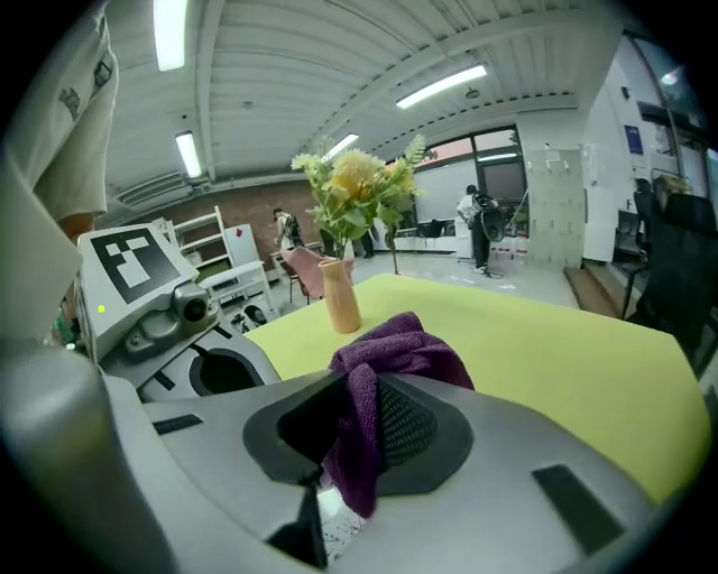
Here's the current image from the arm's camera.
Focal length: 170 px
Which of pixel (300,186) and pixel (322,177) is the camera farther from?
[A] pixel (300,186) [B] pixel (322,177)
[A]
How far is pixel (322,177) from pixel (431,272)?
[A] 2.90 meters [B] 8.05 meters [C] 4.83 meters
[A]
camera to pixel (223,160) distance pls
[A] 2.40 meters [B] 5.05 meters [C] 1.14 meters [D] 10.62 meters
[A]
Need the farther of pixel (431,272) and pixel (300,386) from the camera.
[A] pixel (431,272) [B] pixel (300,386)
[A]
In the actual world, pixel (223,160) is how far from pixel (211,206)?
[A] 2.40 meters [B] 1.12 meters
[B]
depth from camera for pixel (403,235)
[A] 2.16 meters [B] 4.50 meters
[B]
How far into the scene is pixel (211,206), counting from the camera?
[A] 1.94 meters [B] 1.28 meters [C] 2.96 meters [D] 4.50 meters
[C]
